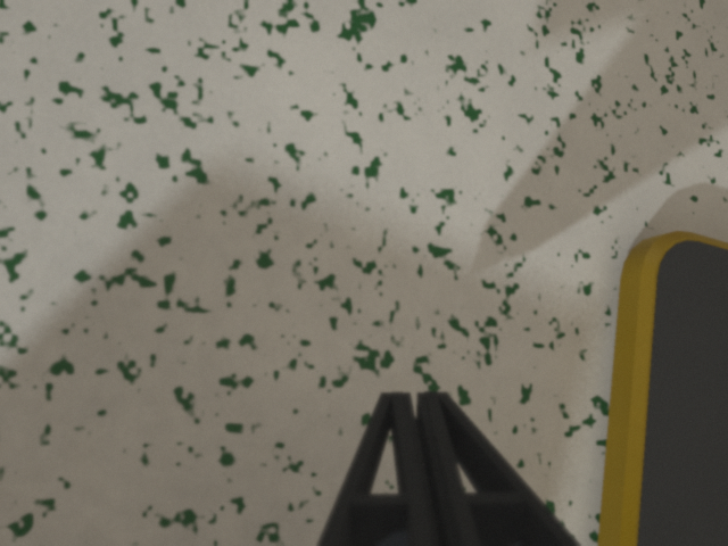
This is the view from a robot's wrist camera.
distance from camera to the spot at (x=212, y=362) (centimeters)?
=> 9.7 cm
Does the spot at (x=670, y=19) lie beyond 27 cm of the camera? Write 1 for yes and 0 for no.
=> 0
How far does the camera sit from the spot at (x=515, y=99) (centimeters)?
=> 12.2 cm
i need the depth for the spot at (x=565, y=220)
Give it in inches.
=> 4.8 in
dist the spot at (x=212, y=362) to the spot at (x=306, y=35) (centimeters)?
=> 5.3 cm
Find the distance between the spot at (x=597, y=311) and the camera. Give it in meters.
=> 0.122 m
